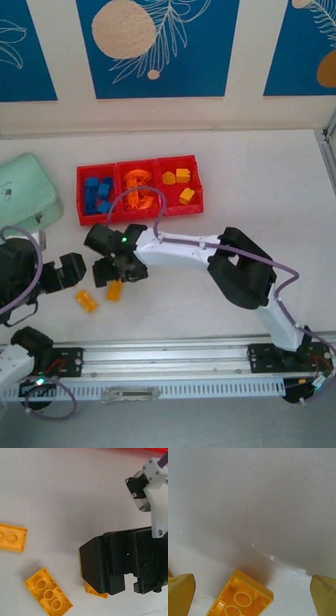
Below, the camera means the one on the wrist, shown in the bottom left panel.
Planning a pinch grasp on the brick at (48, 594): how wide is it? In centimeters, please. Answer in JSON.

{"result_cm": 3.0}

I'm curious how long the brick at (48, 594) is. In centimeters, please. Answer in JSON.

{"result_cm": 6.2}

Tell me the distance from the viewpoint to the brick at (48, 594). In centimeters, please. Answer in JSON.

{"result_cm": 25.0}

